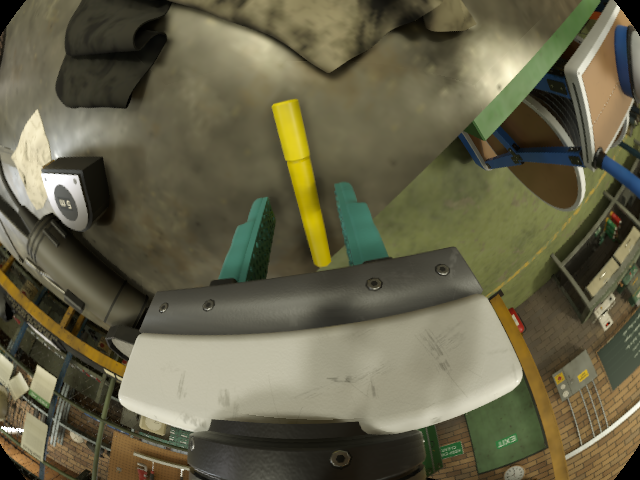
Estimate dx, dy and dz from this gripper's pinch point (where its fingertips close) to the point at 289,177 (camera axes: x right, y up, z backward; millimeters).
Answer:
(-11, 20, -7)

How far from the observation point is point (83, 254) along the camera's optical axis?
0.531 ft

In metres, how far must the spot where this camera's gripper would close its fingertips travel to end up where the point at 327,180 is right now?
0.03

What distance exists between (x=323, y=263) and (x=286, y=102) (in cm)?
12.8

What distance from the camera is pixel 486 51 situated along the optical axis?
93 mm

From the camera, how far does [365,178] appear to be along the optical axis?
0.16m

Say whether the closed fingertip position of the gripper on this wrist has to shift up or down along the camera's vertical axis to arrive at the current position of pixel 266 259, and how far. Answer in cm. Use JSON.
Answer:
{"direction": "down", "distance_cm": 3.5}

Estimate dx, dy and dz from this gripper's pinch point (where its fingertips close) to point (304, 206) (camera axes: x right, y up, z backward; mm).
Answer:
(0, -2, -6)

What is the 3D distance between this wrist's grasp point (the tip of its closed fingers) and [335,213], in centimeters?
3.7

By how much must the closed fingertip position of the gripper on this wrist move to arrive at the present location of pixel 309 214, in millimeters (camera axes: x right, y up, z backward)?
(3, -7, -10)

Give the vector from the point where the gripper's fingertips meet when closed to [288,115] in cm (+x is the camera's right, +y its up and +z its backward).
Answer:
(-0.7, 4.6, 3.4)

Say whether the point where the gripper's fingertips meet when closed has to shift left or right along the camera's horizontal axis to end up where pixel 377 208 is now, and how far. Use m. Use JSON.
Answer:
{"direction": "right", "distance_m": 0.057}

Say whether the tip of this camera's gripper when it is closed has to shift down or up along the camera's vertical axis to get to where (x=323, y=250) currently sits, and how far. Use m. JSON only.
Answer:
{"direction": "down", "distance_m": 0.033}

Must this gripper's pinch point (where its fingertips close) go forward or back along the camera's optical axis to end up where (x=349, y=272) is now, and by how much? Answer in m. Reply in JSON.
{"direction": "back", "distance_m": 0.085}

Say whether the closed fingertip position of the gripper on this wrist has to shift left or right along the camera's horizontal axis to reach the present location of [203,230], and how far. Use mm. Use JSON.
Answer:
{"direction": "left", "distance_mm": 91}

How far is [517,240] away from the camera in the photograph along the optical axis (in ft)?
4.80

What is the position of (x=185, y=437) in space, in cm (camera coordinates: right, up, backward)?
(-216.1, -317.3, -223.1)

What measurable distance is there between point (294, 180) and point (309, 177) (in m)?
0.01

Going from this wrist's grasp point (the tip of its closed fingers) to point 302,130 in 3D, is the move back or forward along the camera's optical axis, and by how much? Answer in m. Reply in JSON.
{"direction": "back", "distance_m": 0.024}
